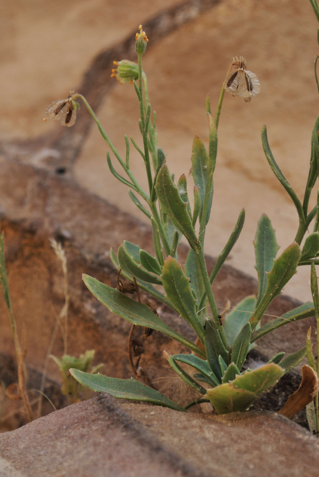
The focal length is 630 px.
The estimate for the length of the green leaf seen at <133, 311> is 1.8 inches.
The width across the seed capsule seen at <242, 80> works out to 0.5 inches.
From the camera's viewpoint, the closer of the green leaf seen at <133, 311> and the seed capsule seen at <242, 80> is the seed capsule.
